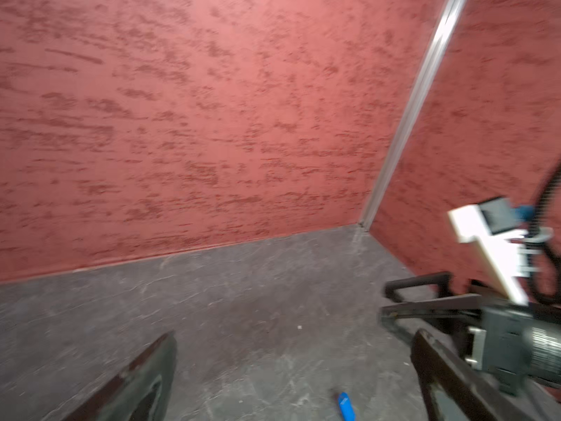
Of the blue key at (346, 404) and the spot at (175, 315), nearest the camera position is the blue key at (346, 404).
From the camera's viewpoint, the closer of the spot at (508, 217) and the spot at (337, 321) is the spot at (508, 217).
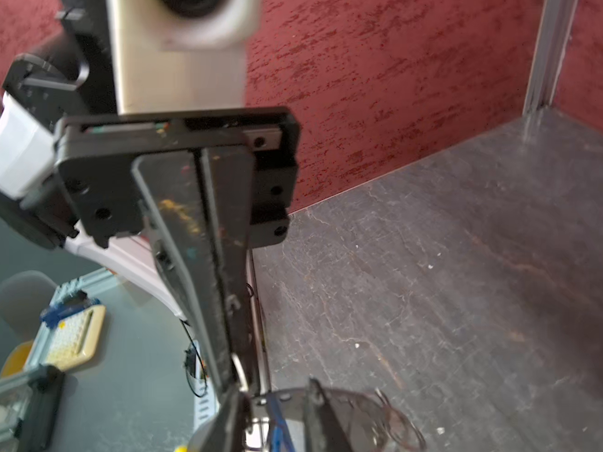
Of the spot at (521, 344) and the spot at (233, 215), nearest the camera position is the spot at (233, 215).
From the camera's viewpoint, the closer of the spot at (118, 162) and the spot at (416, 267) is the spot at (118, 162).
